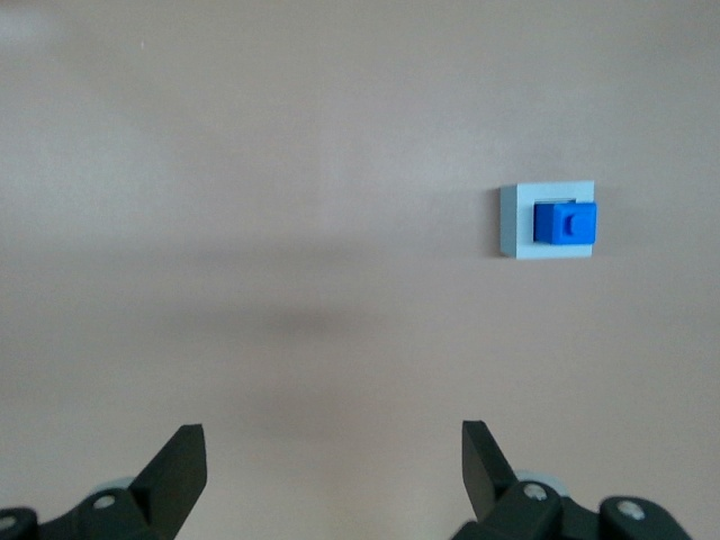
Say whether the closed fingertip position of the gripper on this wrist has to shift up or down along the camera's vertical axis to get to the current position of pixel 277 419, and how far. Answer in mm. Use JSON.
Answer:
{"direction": "down", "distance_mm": 174}

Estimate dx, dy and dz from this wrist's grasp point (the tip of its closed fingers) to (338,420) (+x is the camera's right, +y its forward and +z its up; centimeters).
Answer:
(-3.1, 50.2, -17.4)

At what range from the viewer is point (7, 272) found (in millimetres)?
649

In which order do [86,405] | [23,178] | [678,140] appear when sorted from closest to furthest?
[678,140] < [23,178] < [86,405]

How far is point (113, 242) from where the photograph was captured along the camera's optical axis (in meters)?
0.636

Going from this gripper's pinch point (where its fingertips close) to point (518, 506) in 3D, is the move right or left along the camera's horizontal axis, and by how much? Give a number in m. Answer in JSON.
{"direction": "right", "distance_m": 0.044}

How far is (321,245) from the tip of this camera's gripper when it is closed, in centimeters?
47.8

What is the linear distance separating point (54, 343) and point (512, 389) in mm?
699

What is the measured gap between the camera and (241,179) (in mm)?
614

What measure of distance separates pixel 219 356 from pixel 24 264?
1.068ft

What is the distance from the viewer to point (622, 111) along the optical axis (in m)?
0.577

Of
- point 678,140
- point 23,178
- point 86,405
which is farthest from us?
point 86,405

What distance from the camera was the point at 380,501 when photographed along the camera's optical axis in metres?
0.673

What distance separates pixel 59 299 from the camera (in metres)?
0.652

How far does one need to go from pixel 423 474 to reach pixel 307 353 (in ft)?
0.849

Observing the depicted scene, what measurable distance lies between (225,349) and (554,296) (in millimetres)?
486

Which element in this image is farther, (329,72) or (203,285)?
(203,285)

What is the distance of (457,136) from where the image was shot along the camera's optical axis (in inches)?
23.28

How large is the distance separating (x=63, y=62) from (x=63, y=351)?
1.393 feet

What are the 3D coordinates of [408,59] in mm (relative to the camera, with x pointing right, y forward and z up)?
(59, 582, 286)

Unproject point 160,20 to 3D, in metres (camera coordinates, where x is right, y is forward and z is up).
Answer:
(-0.282, 0.591, 0.344)

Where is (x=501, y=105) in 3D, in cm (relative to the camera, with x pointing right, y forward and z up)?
(18.4, 58.3, 22.4)

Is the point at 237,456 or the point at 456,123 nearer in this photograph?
the point at 456,123

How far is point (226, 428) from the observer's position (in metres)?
0.667

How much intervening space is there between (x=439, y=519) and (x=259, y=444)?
304 millimetres

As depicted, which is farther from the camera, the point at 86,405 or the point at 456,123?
the point at 86,405

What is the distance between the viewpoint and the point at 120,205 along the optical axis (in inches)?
24.71
